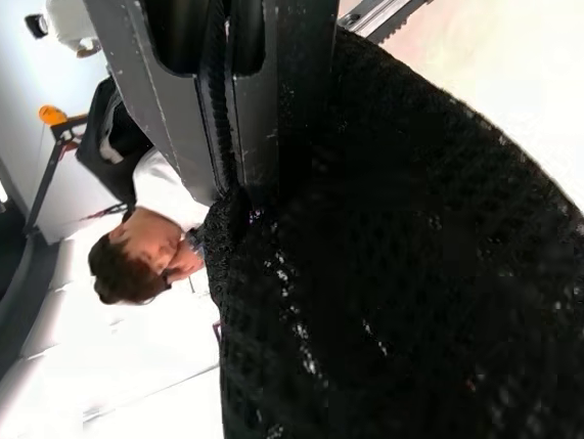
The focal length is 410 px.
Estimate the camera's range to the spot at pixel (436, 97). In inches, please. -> 3.5
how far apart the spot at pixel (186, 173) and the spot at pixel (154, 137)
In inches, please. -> 0.3
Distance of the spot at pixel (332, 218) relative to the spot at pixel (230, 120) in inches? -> 1.0
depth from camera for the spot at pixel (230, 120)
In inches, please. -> 2.5
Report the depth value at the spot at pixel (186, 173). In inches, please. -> 2.9
